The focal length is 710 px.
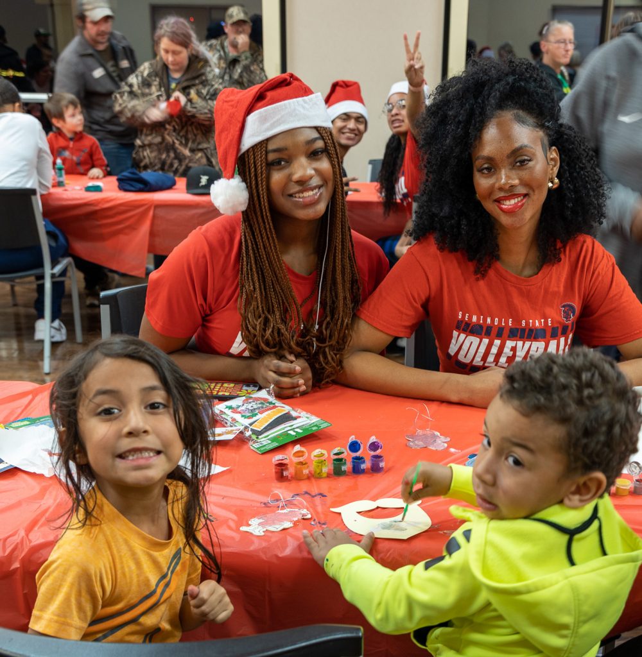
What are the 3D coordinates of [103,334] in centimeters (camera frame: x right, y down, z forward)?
(-64, 2, 208)

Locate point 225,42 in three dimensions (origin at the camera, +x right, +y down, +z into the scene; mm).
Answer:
(-840, -2504, 6227)

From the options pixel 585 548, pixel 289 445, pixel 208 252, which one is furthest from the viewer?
pixel 208 252

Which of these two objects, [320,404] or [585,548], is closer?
[585,548]

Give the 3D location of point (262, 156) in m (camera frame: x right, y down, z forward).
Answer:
(-0.15, -0.45, 1.86)

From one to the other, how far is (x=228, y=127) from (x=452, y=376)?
34.7 inches

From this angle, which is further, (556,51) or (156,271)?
(556,51)

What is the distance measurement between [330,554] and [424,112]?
1299 millimetres

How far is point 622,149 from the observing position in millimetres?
2123

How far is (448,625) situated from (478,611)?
13 cm

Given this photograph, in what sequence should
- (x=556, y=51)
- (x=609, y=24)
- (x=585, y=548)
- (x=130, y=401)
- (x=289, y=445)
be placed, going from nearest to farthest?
(x=585, y=548) < (x=130, y=401) < (x=289, y=445) < (x=556, y=51) < (x=609, y=24)

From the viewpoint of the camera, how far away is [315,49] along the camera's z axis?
639 centimetres

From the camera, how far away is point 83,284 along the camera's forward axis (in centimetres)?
621

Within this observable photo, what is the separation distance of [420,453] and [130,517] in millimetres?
616

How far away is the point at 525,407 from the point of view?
0.97 meters

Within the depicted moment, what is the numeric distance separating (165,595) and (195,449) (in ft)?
0.84

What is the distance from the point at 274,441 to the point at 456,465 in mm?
429

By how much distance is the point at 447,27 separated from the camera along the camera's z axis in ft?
20.6

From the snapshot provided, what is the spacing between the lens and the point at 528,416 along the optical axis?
970 mm

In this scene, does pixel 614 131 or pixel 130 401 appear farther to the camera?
pixel 614 131

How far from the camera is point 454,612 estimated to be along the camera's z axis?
1.02 metres

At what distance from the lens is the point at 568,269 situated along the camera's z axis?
186cm

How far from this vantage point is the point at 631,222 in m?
2.07
